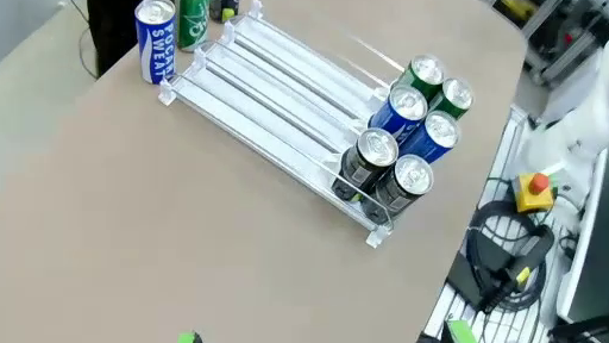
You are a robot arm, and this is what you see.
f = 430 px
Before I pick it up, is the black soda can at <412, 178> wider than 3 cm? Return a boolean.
True
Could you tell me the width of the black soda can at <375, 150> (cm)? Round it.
5 cm.
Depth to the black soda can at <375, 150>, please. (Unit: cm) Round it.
50 cm.
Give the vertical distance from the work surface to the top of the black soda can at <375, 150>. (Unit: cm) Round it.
13 cm.
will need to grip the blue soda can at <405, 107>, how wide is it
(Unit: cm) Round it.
5 cm.
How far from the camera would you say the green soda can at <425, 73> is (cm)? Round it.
54 cm.
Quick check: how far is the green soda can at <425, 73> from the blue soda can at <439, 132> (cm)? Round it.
9 cm.
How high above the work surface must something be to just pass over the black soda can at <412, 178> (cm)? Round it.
13 cm.
